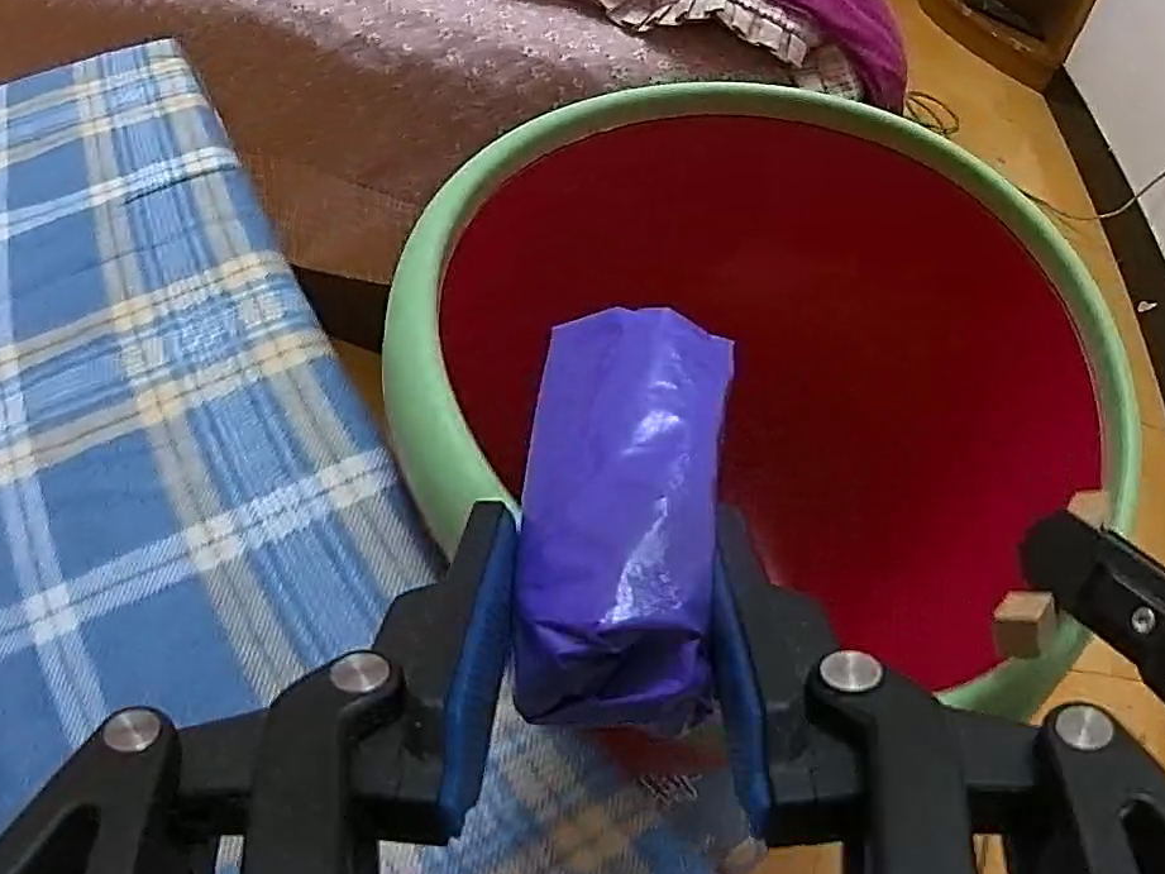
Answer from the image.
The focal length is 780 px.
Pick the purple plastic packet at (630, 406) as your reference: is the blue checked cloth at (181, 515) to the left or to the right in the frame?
left

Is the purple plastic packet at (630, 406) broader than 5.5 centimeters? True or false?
false

